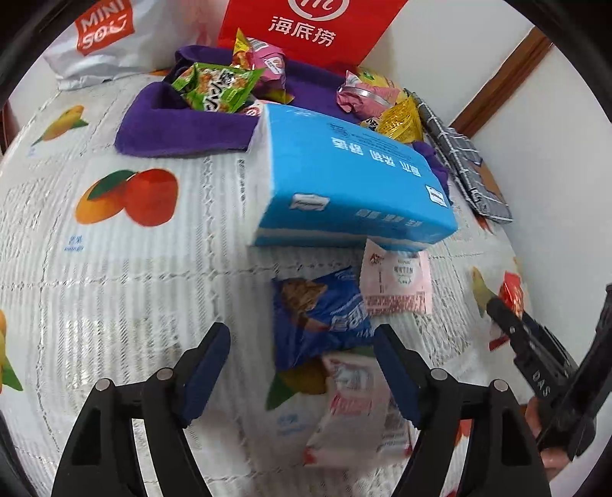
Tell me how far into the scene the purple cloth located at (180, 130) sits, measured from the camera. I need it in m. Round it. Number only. 0.13
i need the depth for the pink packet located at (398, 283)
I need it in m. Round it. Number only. 0.16
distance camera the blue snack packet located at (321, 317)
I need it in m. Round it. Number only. 0.12
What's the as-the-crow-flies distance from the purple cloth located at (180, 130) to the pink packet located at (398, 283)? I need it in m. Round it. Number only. 0.19
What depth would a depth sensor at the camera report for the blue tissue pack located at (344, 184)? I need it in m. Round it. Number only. 0.11
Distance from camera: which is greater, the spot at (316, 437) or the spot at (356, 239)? spot at (356, 239)
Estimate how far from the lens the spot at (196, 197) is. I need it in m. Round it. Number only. 0.14
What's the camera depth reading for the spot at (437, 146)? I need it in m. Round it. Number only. 0.37
